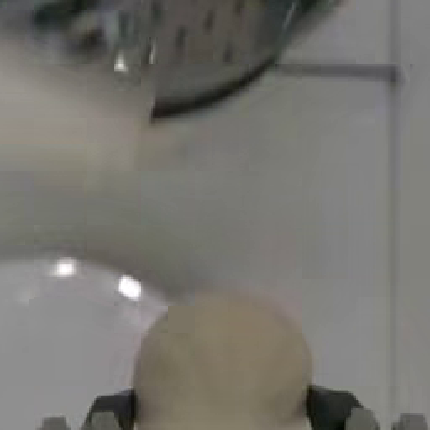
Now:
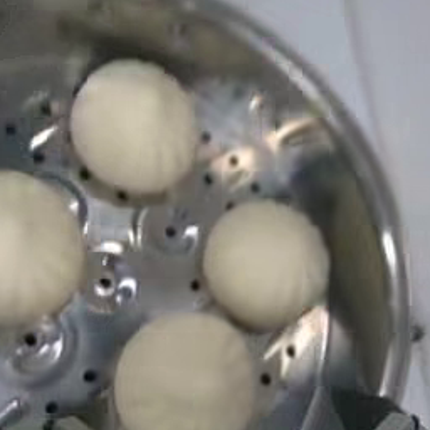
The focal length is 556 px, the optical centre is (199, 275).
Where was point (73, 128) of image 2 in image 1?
out of view
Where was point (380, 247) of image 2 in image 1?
out of view
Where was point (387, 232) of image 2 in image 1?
out of view
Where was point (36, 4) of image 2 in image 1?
out of view
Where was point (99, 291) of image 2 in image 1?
out of view
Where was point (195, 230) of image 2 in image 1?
out of view
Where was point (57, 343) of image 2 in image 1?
out of view
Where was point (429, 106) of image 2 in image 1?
out of view
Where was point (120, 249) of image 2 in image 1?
out of view
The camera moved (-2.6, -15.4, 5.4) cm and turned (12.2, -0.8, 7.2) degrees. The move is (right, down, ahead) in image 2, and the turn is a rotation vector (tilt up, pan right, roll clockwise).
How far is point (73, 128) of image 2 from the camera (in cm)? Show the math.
Same point in image 1: out of view, so can't triangulate
Depth by eye: about 31.4 cm
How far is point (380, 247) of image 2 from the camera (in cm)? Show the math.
Same point in image 1: out of view, so can't triangulate
Depth by eye: about 28.6 cm
